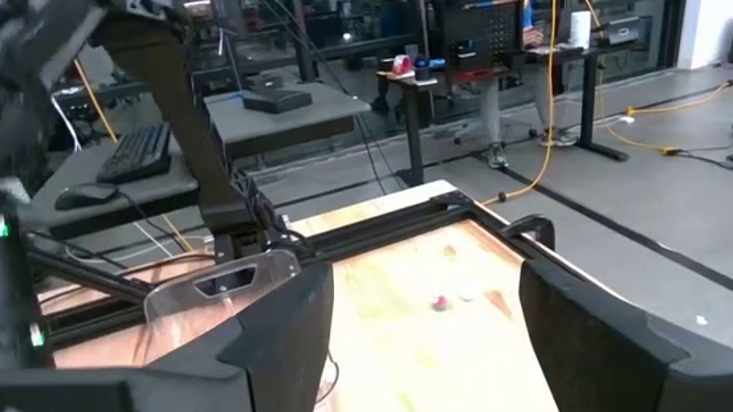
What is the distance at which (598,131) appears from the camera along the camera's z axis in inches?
132.77

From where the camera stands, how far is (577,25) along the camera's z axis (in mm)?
2445

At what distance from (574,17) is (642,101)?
1.827m

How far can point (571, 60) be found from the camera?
2.472 m

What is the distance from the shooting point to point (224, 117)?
1104 mm

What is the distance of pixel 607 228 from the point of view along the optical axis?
210.8cm

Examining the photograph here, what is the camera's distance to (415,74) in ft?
8.114

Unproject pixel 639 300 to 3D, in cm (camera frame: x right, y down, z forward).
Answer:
(108.0, 37.3, 162.4)

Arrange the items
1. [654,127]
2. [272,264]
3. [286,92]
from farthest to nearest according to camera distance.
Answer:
[654,127] → [286,92] → [272,264]

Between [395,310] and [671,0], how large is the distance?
4999mm

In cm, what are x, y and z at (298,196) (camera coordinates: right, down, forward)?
(-46.0, -6.4, 297.9)

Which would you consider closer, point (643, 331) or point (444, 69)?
point (643, 331)

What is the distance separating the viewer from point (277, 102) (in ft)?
3.509

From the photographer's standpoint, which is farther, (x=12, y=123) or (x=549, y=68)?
(x=549, y=68)

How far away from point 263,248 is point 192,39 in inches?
12.16

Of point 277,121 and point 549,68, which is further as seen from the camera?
point 549,68

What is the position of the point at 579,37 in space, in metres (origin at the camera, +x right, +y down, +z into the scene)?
(1.274, -1.006, 2.467)

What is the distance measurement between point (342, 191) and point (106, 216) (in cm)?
208.2

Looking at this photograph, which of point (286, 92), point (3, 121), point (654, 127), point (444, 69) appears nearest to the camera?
point (3, 121)

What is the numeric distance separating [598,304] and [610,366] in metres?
0.012

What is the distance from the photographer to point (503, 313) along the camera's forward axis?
1.710 feet

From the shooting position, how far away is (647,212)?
217.6 cm

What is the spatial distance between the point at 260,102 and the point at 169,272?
0.535m
